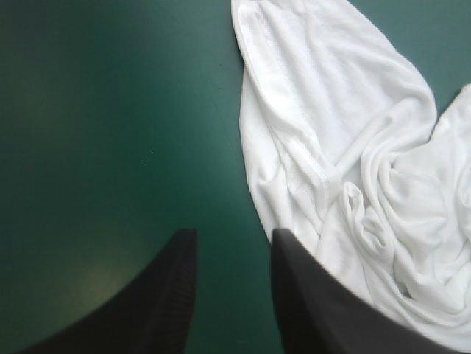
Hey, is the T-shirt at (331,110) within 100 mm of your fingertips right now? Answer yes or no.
No.
